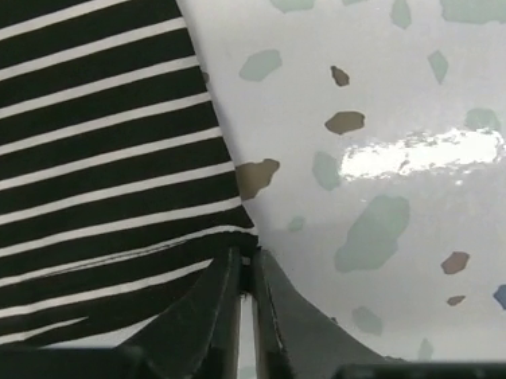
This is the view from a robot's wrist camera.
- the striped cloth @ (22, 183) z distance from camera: 152 mm.
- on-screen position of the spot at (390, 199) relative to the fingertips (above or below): Above.
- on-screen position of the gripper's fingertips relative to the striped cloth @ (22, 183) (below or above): Below.
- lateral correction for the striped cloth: Left.
